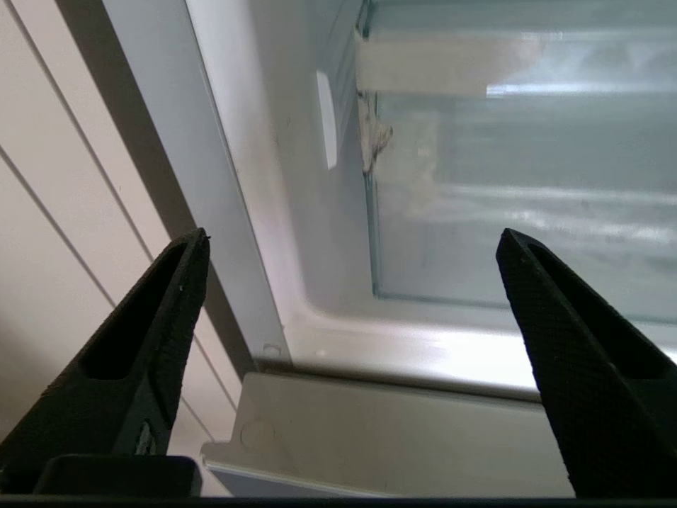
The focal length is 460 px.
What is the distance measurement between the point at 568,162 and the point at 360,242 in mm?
99

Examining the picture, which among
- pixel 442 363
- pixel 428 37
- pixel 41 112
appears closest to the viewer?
pixel 428 37

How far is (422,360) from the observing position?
0.877ft

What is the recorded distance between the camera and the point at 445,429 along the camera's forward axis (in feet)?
0.845

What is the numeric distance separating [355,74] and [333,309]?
0.454 ft

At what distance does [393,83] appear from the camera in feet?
0.581

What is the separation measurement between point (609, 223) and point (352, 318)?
13.8cm

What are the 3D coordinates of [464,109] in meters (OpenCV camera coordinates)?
(0.049, -0.056, 0.182)

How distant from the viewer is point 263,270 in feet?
0.812

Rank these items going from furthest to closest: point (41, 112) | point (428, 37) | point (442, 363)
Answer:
point (442, 363) > point (41, 112) > point (428, 37)

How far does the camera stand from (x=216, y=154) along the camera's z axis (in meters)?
0.191

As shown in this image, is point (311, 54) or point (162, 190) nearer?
point (311, 54)

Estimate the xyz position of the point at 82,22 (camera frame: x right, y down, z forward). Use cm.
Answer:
(-10.2, -9.2, 17.7)

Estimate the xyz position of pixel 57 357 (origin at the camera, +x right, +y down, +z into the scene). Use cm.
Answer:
(-26.3, 9.7, 41.8)

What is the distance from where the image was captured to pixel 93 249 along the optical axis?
28.6 centimetres

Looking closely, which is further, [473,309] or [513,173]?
[473,309]

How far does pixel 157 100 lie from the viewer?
174 mm

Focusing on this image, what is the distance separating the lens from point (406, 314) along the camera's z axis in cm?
26.2

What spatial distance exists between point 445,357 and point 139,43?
0.700 ft

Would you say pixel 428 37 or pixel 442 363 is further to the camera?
pixel 442 363

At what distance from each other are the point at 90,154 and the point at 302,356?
0.538 feet

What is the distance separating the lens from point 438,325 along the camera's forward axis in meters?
0.258

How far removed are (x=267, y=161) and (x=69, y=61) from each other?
0.095 metres
